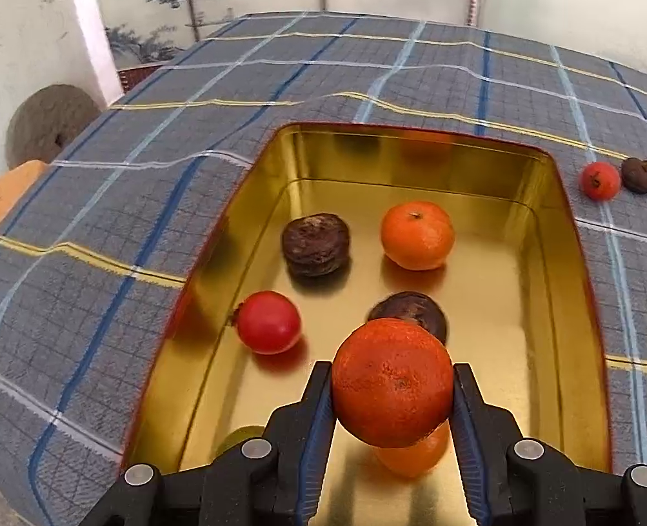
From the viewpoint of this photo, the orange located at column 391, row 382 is 9.4 centimetres away.
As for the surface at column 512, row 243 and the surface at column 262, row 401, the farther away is the surface at column 512, row 243.
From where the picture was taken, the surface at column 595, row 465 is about 10.8 centimetres away.
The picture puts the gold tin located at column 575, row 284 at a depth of 16.2 centimetres.
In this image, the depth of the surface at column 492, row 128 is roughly 31.5 centimetres.
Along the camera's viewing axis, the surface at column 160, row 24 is 122.4 centimetres out.
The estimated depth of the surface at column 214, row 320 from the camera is 19.8 centimetres.
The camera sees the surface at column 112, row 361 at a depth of 20.5 centimetres.
